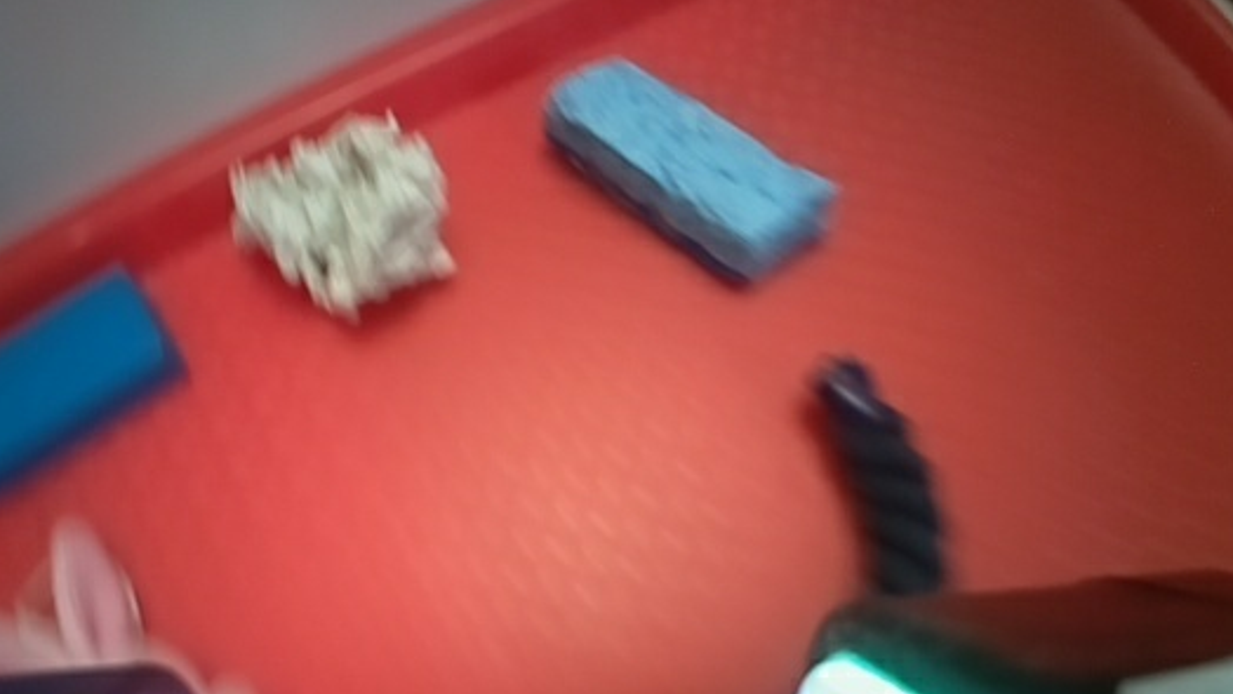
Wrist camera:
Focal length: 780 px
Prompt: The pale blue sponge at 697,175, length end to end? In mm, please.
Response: about 71 millimeters

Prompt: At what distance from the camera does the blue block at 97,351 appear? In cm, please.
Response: about 18.3 centimeters

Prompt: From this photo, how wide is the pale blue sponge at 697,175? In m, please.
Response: about 0.029 meters

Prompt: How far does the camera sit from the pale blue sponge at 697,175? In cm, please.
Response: about 17.9 centimeters

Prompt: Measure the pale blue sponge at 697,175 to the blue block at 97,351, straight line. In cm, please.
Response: about 14.8 centimeters

